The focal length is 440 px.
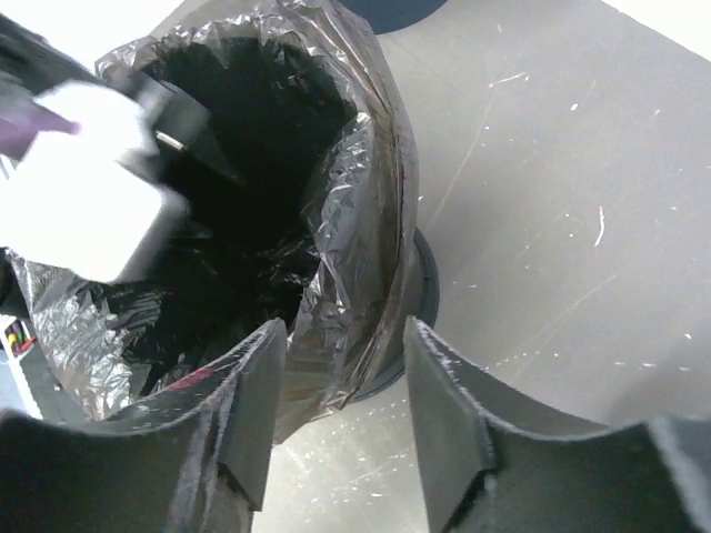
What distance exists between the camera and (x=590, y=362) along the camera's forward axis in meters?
0.392

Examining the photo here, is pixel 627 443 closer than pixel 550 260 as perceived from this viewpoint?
Yes

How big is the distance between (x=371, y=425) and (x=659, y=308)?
0.944ft

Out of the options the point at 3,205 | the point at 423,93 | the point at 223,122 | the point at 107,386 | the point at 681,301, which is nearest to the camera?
the point at 3,205

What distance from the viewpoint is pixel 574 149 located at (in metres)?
0.446

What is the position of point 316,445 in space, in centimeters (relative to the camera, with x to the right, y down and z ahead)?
(-4.0, 17.8, 43.9)

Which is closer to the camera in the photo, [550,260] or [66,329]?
[66,329]

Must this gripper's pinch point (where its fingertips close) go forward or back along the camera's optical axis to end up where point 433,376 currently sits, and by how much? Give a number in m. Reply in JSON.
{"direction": "back", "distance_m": 0.047}

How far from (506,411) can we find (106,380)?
0.695 feet

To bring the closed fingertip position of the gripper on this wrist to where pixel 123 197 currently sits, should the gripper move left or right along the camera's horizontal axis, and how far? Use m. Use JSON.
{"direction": "left", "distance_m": 0.075}

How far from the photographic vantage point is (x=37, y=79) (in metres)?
0.185

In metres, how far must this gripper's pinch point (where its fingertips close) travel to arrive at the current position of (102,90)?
0.154

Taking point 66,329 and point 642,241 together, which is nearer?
point 66,329

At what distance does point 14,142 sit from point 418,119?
405 millimetres

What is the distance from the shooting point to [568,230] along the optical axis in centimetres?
42.7

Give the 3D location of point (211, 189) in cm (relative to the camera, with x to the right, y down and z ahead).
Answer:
(-11.4, -6.4, 34.4)

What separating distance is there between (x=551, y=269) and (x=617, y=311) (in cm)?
6.8

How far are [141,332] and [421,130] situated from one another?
37.8cm

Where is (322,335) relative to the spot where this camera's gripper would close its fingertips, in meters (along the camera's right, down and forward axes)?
(-0.011, 0.010, 0.048)

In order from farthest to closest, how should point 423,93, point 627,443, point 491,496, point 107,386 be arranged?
point 423,93 → point 107,386 → point 491,496 → point 627,443

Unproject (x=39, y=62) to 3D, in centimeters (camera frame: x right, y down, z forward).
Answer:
(-13.6, -9.0, 18.6)

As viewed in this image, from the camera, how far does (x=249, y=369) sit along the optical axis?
0.099 meters

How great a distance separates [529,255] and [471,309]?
0.078 metres

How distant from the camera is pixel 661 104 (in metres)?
0.434

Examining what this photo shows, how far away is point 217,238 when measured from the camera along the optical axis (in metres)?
0.381

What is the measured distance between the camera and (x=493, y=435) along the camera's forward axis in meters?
0.063

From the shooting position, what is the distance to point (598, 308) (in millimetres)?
402
